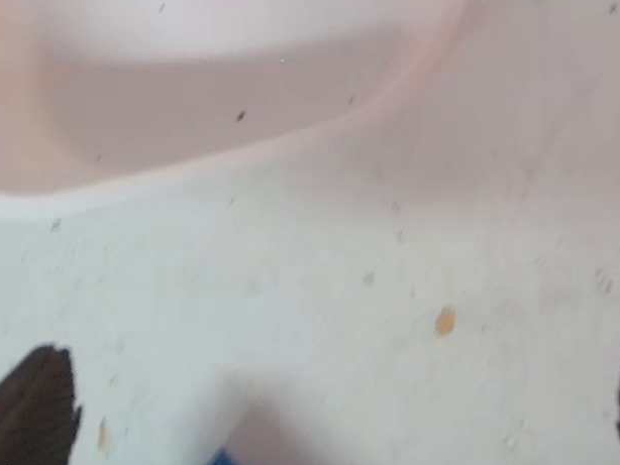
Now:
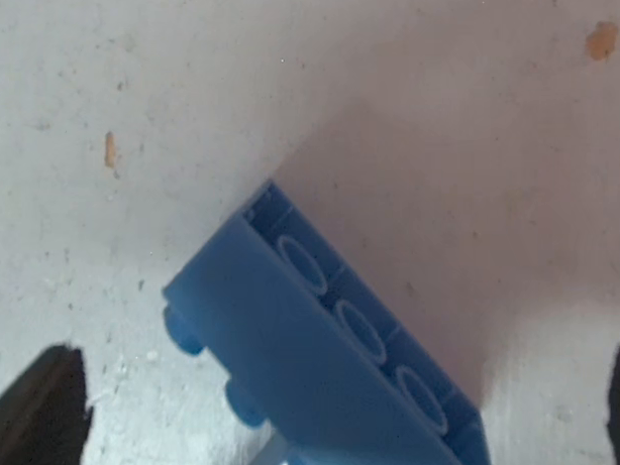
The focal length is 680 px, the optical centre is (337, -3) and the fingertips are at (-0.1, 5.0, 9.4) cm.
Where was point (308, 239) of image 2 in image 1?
out of view
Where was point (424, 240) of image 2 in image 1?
out of view
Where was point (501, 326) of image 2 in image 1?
out of view
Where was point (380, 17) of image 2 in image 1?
[296, 314]
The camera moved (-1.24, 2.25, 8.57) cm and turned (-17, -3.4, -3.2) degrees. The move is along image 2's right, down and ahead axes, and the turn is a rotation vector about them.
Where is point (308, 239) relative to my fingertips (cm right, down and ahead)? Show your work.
Match in image 1: out of view, so can't triangulate
Depth by eye ~ 14.3 cm
Right of the camera ~ -0.6 cm
Down from the camera ~ 4.8 cm
Offset = (right, down, depth) - fingertips = (-0.6, 4.8, 14.3) - (-0.1, 5.0, 9.4) = (-0.5, -0.2, 4.9) cm
Between the fingers? no
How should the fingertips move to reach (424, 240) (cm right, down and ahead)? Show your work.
Match in image 1: out of view, so can't triangulate
Depth by eye ~ 14.5 cm
Right of the camera ~ 1.9 cm
Down from the camera ~ 4.9 cm
Offset = (right, down, depth) - fingertips = (1.9, 4.9, 14.5) - (-0.1, 5.0, 9.4) = (2.0, -0.1, 5.1) cm
Between the fingers? no
